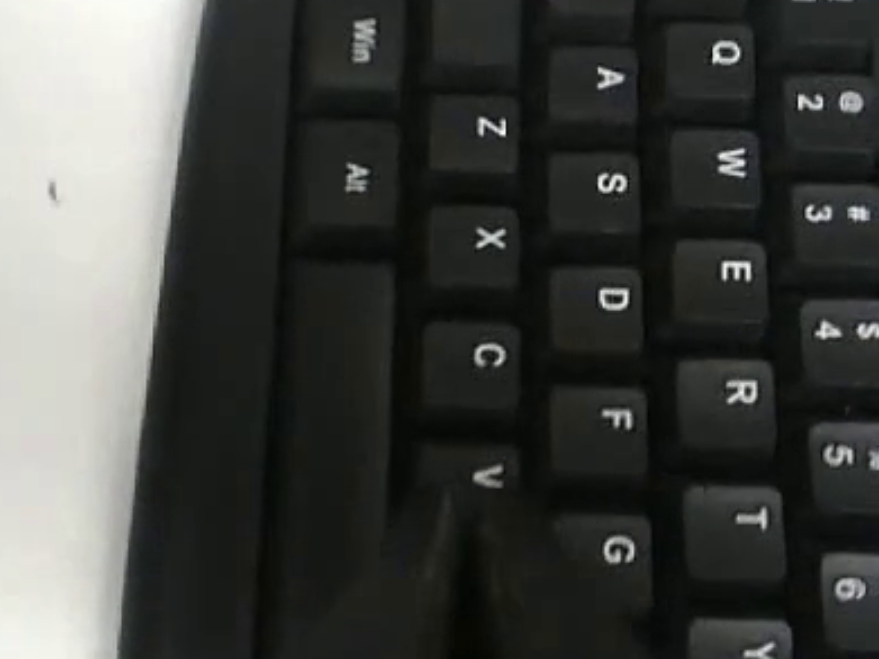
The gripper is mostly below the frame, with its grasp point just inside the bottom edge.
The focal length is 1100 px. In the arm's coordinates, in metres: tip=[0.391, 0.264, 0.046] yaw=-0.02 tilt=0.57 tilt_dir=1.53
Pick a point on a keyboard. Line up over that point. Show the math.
Keyboard: pixel (623, 183)
Where the gripper would land: (452, 609)
Gap right in the image ~ 0.026 m
Gap up in the image ~ 0.065 m
Image right, in the arm's axes = (cos(yaw), sin(yaw)) = (cos(-0.02), sin(-0.02)) = (1.000, -0.020)
Image up, in the arm's axes = (-sin(yaw), cos(yaw)) = (0.020, 1.000)
Move = gap right * image right + gap up * image up = 0.026 * (1.000, -0.020) + 0.065 * (0.020, 1.000) = (0.027, 0.064) m
Goal = tip + move = (0.391, 0.264) + (0.027, 0.064) = (0.418, 0.328) m
Distance to move = sqrt(0.027**2 + 0.064**2) = 0.069 m
Lined up before moving (within 0.02 m)? 0.069 >= 0.02, so no
